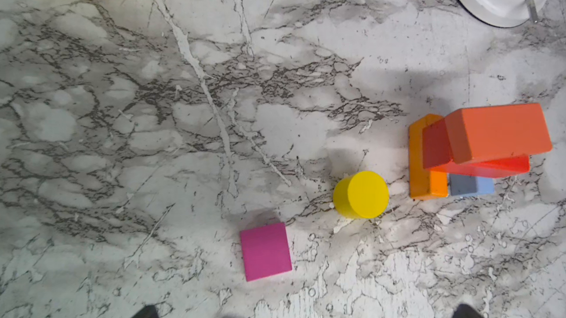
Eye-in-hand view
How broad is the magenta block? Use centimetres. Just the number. 3.0
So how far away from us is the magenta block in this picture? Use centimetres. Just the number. 19.0
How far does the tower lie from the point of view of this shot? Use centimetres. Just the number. 17.4
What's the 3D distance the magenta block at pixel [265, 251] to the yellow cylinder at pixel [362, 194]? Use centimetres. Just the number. 7.2
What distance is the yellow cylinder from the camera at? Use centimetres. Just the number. 19.6
